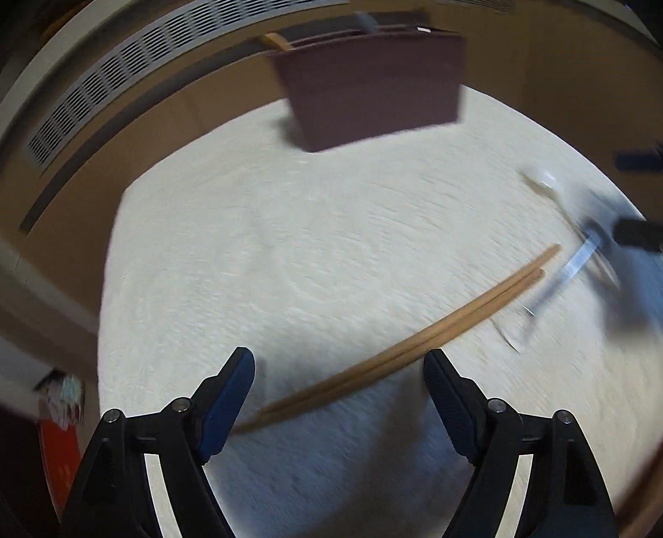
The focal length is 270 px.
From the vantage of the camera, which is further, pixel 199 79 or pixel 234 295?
pixel 199 79

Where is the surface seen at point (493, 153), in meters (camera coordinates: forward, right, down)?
(0.196, 0.150, -0.110)

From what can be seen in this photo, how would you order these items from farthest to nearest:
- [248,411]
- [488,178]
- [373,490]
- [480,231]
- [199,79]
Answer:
[199,79] > [488,178] > [480,231] > [248,411] > [373,490]

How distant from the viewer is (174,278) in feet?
0.598

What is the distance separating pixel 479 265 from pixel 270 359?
0.131 meters

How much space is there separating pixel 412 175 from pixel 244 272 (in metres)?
0.146

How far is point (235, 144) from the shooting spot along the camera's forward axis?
0.291m

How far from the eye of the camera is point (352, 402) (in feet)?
0.374

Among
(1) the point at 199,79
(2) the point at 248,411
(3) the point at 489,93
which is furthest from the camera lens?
(3) the point at 489,93

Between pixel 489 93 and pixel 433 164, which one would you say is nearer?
pixel 433 164

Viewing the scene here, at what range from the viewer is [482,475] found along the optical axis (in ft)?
0.134

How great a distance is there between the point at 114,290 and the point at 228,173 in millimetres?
169

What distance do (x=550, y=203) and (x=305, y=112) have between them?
220 millimetres

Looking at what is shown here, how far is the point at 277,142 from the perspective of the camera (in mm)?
265

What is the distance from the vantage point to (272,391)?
124mm

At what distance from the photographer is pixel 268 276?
164 mm

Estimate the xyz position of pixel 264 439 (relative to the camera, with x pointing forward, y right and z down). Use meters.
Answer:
(0.110, -0.034, 0.085)

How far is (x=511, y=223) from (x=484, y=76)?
59.8cm

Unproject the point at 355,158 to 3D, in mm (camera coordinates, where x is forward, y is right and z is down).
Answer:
(219, 20, -97)

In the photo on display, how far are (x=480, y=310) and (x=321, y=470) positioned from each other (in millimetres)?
115

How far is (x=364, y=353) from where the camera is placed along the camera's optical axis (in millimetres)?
127

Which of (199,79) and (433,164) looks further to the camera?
(199,79)

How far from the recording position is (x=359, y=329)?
135mm
